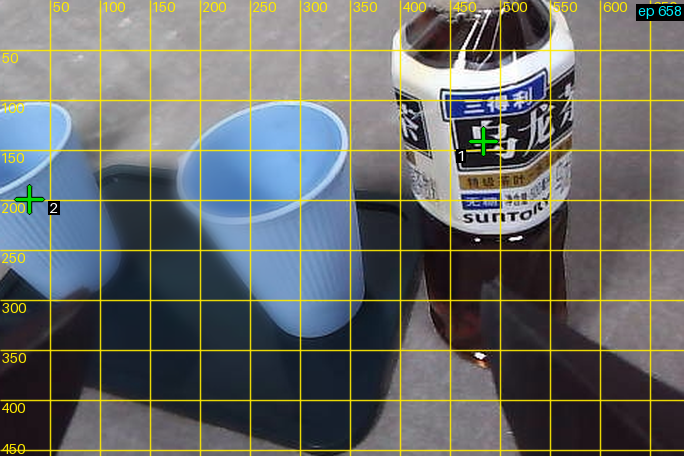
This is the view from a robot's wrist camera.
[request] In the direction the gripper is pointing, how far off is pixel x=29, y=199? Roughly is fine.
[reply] about 8 inches
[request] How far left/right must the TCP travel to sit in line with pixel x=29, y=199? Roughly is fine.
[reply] left: 5 inches
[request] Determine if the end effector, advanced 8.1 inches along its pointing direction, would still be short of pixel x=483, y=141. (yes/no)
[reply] no
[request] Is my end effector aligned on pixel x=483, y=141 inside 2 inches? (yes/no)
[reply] no
